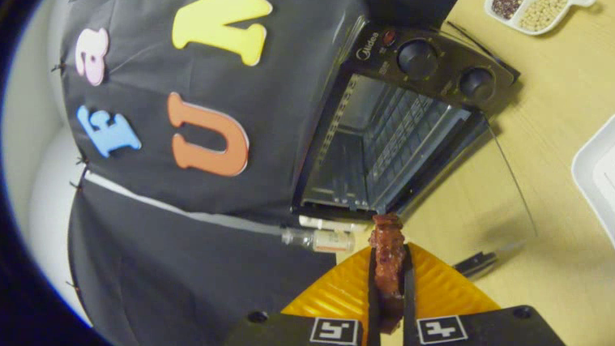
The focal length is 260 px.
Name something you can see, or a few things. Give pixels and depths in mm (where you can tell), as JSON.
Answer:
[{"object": "glass door", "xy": [489, 189]}, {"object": "toaster oven", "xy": [392, 124], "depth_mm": 431}, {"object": "food", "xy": [388, 262]}]

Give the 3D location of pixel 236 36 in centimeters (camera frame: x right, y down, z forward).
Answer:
(-20.5, -36.1, 54.3)

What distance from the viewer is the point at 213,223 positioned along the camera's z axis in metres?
1.075

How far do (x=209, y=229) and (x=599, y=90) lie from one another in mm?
1220

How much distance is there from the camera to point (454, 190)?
315 mm

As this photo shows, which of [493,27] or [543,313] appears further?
[493,27]

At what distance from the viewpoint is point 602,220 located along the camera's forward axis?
9.3 cm

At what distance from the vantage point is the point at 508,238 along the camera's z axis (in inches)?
8.18

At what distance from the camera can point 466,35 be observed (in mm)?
310

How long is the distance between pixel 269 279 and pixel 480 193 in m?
0.849

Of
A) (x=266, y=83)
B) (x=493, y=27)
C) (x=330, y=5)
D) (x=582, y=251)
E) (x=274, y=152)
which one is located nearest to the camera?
(x=582, y=251)

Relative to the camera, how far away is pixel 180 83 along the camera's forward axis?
25.97 inches

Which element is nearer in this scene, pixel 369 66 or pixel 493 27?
pixel 369 66

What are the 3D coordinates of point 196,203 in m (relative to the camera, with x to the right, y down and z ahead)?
(-0.495, 0.161, 1.053)

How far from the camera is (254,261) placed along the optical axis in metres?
0.957

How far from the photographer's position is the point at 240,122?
2.382ft

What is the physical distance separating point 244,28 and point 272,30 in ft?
0.251

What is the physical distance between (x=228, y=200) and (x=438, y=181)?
0.823 m
